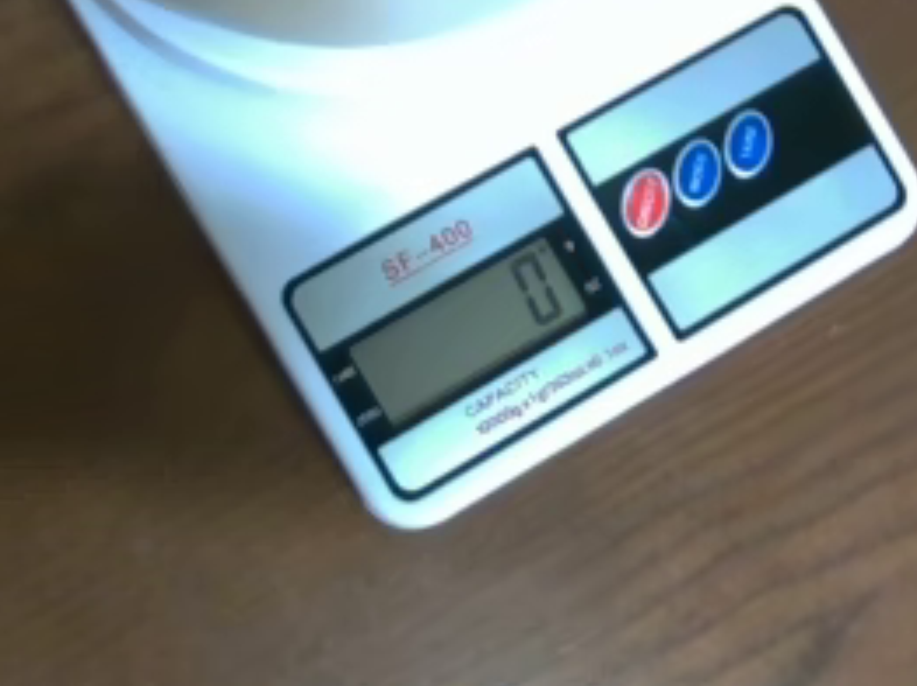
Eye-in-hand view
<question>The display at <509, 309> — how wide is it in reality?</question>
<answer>0.8 inches.</answer>
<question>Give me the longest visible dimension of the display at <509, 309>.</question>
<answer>2.0 inches.</answer>
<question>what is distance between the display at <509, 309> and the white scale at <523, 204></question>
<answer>1.0 inches.</answer>
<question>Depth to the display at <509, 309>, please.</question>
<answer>10.0 inches.</answer>
